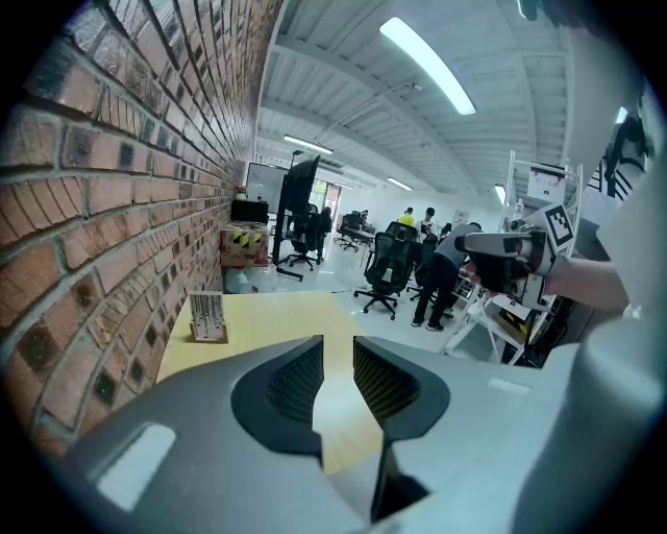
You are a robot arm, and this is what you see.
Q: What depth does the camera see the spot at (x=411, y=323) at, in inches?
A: The camera is 73.1 in from the spot at (x=411, y=323).
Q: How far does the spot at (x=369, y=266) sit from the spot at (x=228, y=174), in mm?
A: Best guess: 1882 mm.
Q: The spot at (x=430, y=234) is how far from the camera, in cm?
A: Roughly 251.1 cm from the viewpoint.
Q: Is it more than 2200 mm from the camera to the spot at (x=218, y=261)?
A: Nope.
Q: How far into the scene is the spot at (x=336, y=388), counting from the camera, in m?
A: 0.316 m or so.
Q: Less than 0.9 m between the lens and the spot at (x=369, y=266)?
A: Nope.
